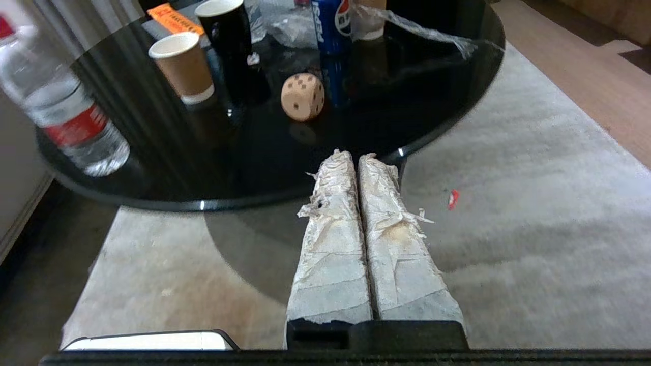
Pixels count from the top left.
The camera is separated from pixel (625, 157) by 91.5 cm.
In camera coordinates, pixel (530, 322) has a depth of 67.2 cm.
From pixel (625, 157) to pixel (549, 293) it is 52.4 cm.
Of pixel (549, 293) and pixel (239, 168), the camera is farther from pixel (549, 293).
